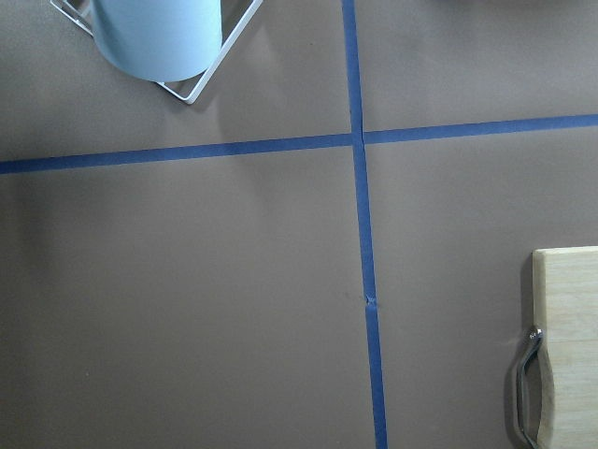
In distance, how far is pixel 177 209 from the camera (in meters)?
0.35

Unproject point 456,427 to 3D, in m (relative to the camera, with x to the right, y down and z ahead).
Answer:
(0.131, 0.166, 0.361)

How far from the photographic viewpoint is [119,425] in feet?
1.16

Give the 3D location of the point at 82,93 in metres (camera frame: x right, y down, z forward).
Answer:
(-0.172, -0.106, 0.344)

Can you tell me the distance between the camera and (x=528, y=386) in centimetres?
35.9

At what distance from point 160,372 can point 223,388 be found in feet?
0.17

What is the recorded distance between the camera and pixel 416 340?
35.8 centimetres

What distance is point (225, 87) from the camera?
347 mm

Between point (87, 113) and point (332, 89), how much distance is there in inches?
7.70

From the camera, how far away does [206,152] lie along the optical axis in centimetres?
34.8

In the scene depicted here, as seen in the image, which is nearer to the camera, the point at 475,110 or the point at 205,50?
the point at 205,50

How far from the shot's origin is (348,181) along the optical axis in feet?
1.16

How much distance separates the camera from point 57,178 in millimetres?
346

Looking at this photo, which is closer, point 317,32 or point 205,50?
point 205,50

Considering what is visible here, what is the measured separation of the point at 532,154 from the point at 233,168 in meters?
0.24

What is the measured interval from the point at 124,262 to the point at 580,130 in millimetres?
386

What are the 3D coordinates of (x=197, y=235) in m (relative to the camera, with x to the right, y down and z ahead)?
(-0.082, 0.007, 0.350)

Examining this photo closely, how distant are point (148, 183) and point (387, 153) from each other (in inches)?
7.63

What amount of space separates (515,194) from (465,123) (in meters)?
0.07

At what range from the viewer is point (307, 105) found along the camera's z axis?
34.9 cm
